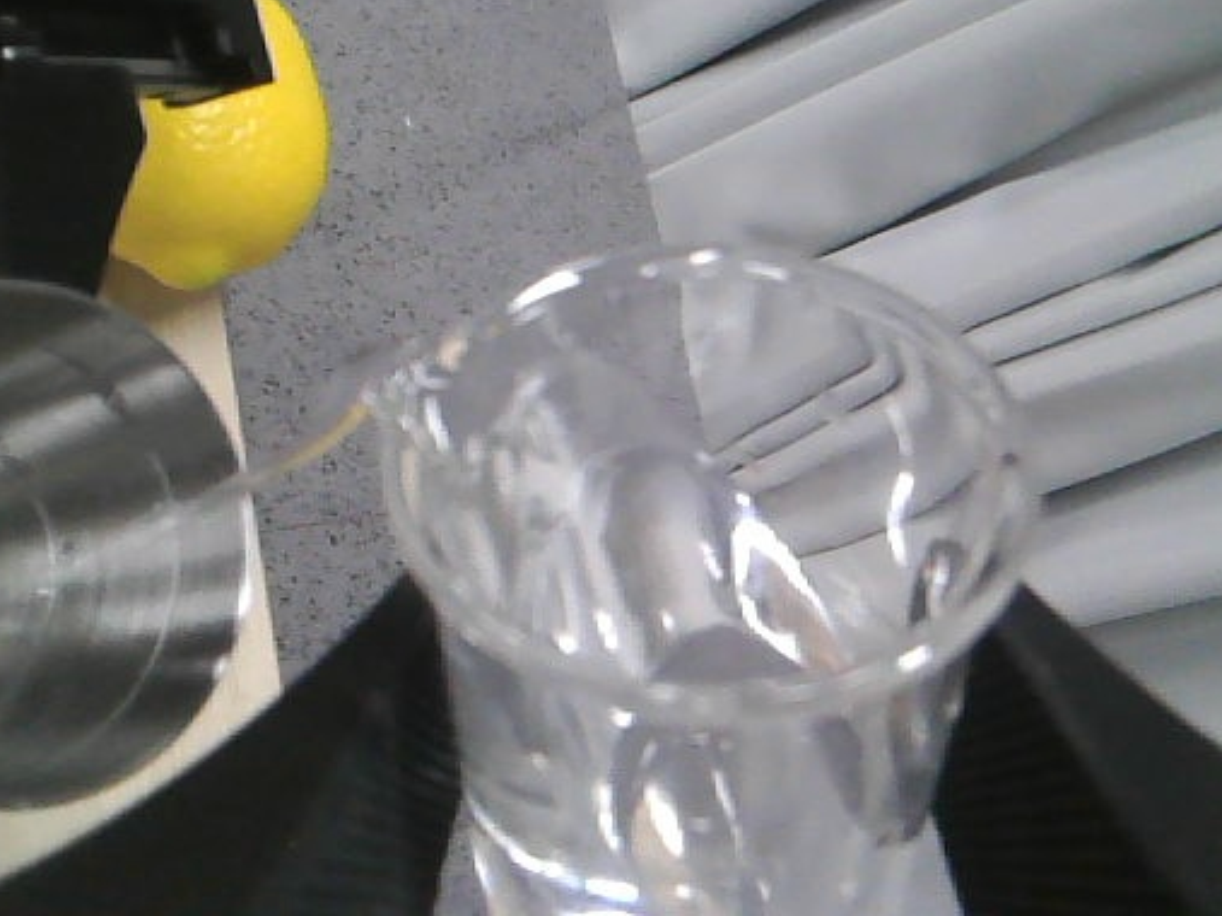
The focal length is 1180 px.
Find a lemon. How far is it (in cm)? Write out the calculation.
Location: (235, 167)
Opposite edges: (129, 261), (314, 72)
Size in the image = √((314 - 129)² + (261 - 72)²) = 264 px
True size ≈ 6.5 cm
Distance = focal length × true size / size in the image = 1180 × 6.5 / 264 = 29.1 cm
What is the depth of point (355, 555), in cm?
38.1
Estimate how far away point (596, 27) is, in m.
0.652
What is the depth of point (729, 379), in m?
0.126
